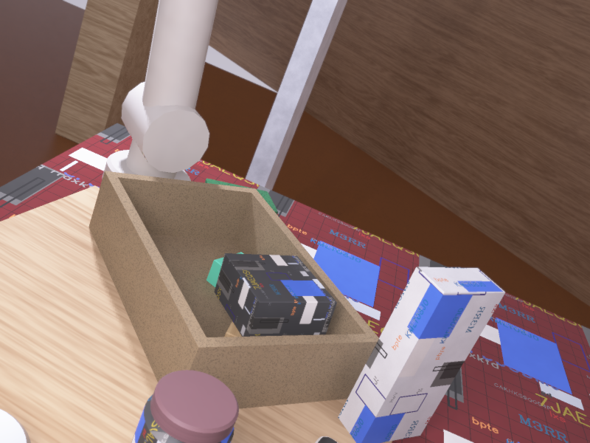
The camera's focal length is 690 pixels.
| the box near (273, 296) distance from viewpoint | 64.9 cm |
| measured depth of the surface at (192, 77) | 84.7 cm |
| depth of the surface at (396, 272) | 101.7 cm |
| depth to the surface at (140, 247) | 67.9 cm |
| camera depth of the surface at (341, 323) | 71.4 cm |
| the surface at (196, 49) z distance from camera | 82.9 cm |
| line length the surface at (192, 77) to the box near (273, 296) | 33.2 cm |
